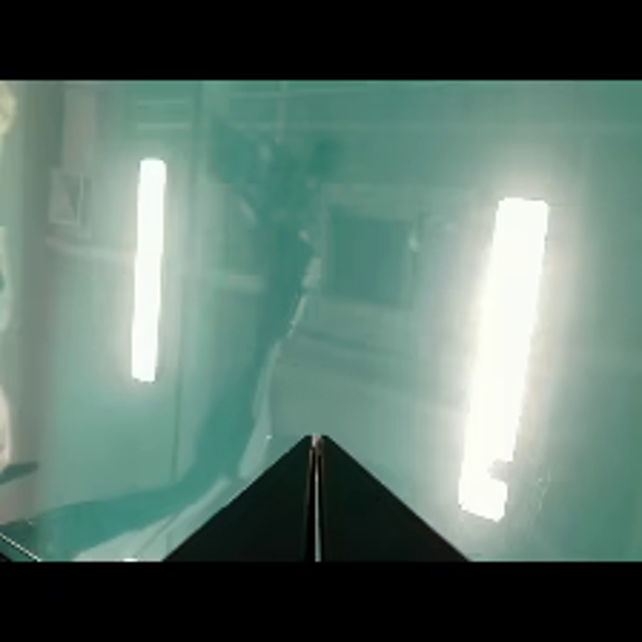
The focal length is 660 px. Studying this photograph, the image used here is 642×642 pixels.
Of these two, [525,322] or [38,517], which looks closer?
[525,322]

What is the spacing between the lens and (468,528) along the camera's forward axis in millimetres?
338

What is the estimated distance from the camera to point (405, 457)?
35.7 cm

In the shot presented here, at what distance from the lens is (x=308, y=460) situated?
0.149 metres

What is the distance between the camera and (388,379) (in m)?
0.354

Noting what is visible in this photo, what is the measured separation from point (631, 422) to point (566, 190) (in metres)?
0.105

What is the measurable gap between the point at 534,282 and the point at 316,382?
13.6cm

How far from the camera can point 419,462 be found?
1.151 feet

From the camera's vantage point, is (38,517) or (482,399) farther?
(38,517)

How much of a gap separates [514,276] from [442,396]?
0.231 ft

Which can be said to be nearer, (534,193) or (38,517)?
(534,193)

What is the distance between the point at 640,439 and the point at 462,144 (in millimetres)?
155

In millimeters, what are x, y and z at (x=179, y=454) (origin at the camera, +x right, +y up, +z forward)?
(-71, -70, 470)

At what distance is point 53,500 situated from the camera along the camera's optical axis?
0.587 m

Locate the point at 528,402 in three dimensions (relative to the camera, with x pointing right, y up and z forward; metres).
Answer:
(0.118, -0.022, 0.309)

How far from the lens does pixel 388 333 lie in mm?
350

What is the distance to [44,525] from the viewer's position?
23.65 inches

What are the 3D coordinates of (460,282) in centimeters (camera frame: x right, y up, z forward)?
(8.9, 3.6, 32.1)

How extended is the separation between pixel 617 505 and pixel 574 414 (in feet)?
0.144

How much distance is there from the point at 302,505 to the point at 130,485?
414mm

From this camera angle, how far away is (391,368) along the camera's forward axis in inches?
13.87
